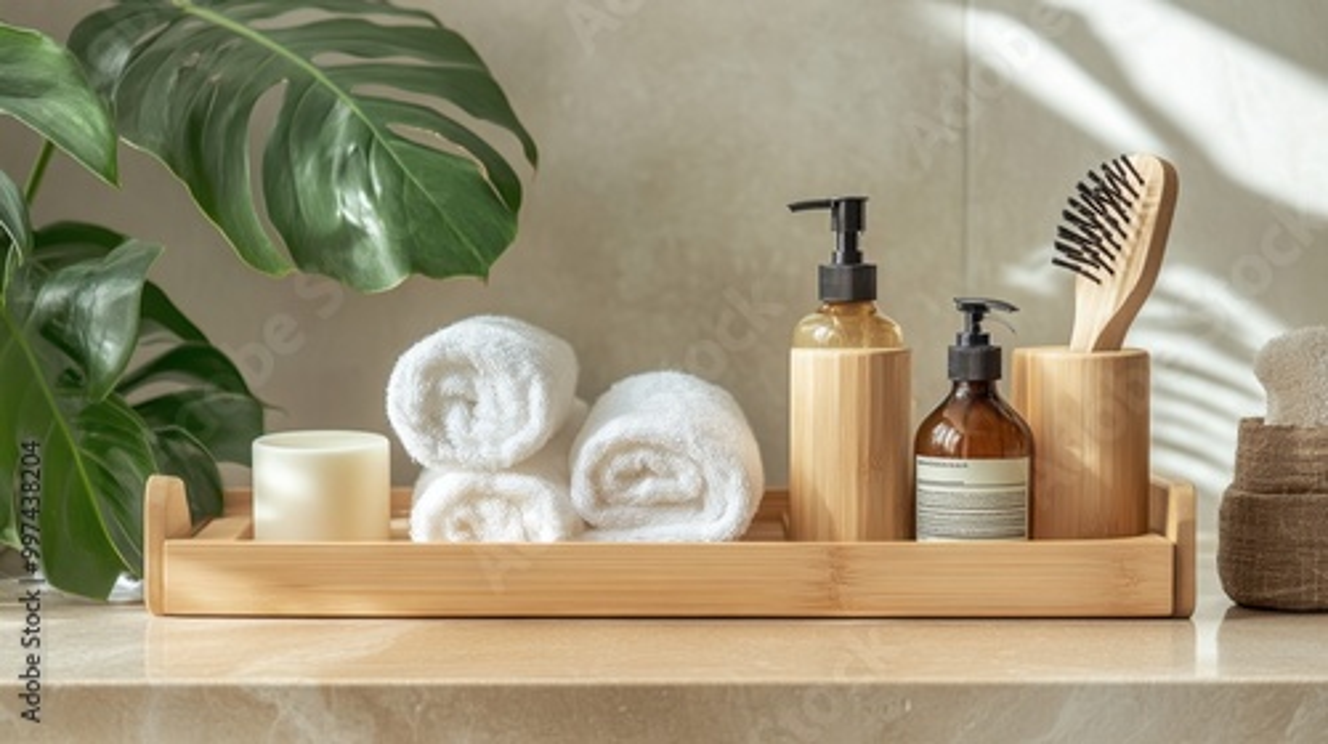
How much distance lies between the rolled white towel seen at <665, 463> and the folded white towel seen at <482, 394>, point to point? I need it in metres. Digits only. 0.11
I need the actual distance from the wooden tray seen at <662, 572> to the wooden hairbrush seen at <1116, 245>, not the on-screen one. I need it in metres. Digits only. 0.30
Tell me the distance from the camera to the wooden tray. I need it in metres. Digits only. 1.59
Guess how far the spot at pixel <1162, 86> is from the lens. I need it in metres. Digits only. 1.83
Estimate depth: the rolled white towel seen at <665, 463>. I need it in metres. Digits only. 1.61
